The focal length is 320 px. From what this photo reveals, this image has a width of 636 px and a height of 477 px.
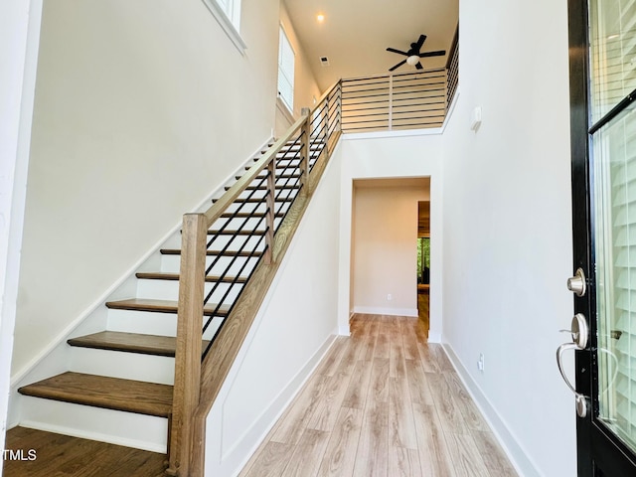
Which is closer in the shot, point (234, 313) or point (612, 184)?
point (612, 184)

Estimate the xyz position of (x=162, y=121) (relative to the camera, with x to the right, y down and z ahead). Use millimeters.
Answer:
(-1259, -945, 2564)

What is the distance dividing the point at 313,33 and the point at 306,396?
6.21 meters

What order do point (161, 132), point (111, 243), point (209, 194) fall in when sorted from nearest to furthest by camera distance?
point (111, 243)
point (161, 132)
point (209, 194)

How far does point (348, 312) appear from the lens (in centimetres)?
435

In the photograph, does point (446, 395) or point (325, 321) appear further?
point (325, 321)

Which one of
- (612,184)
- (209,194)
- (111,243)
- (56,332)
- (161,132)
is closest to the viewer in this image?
(612,184)

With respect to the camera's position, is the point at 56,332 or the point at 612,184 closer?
the point at 612,184

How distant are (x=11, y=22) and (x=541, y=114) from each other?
1775 millimetres

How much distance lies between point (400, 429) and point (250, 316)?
1200 millimetres

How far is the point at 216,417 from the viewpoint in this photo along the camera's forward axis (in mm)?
1356

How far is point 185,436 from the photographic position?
125cm

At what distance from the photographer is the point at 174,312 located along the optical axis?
193 cm

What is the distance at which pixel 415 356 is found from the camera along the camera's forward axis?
3.49 meters

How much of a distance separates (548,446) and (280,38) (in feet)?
19.9

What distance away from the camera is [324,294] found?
3.51m

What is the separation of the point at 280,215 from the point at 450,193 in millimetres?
2066

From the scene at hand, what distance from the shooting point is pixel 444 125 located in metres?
4.10

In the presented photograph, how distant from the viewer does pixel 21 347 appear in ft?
5.21

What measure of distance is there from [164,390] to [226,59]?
3400 millimetres

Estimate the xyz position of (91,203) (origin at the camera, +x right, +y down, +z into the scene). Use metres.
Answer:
(-1.41, -0.22, 1.97)

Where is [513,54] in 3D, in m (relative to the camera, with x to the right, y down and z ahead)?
(1.10, -1.04, 1.78)

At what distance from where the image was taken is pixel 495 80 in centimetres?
209
